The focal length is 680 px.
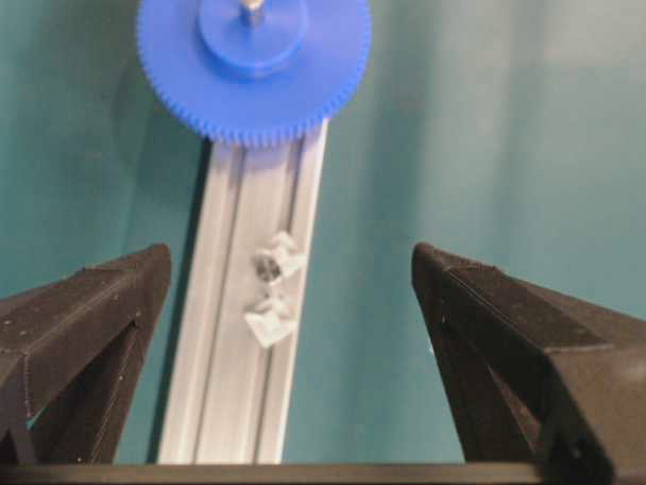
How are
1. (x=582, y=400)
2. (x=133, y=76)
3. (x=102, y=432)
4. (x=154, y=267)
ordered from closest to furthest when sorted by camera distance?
1. (x=582, y=400)
2. (x=102, y=432)
3. (x=154, y=267)
4. (x=133, y=76)

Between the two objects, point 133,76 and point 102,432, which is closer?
point 102,432

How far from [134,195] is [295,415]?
0.147 metres

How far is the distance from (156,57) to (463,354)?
25.5 cm

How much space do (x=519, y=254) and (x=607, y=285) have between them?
1.99 inches

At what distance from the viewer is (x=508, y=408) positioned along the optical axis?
0.427 feet

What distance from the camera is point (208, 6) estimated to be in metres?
0.332

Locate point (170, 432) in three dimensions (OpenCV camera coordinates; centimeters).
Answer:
(-7.5, 9.3, 33.1)

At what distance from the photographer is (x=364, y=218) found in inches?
14.78

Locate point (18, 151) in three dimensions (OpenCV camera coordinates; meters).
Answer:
(-0.170, -0.051, 0.373)

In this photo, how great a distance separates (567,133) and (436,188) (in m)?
0.089

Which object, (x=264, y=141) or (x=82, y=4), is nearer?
(x=264, y=141)

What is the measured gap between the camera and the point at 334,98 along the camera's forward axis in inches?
13.40

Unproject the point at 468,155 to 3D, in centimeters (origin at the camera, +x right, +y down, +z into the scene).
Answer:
(8.3, -5.0, 38.9)

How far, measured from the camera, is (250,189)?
353 millimetres

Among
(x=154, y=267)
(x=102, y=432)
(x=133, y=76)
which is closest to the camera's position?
(x=102, y=432)

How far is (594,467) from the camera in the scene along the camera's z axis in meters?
0.088

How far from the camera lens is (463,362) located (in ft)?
0.458

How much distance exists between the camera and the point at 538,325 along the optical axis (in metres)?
0.108

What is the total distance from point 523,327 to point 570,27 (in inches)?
14.49

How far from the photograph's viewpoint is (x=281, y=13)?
0.333m

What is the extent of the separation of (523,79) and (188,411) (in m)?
0.271

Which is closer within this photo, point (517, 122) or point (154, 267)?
point (154, 267)
